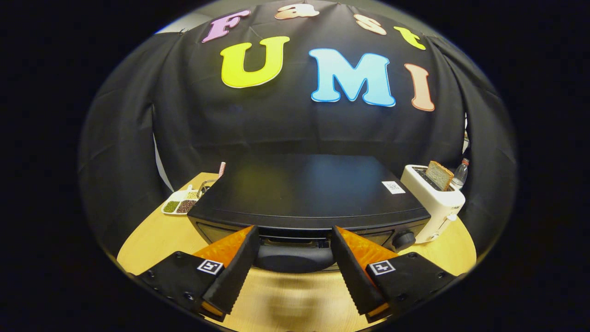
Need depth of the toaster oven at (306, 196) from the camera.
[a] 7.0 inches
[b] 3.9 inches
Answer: a
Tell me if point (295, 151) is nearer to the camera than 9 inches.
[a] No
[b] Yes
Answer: a
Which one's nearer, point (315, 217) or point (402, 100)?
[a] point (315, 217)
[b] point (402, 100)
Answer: a
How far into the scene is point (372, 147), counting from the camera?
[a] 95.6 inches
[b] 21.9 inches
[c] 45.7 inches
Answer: b
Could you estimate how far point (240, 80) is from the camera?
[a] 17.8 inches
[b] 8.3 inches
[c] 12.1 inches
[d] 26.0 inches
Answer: a
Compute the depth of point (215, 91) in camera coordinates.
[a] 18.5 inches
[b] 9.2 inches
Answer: a
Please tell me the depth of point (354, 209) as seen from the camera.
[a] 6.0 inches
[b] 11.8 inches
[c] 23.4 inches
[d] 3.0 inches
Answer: a
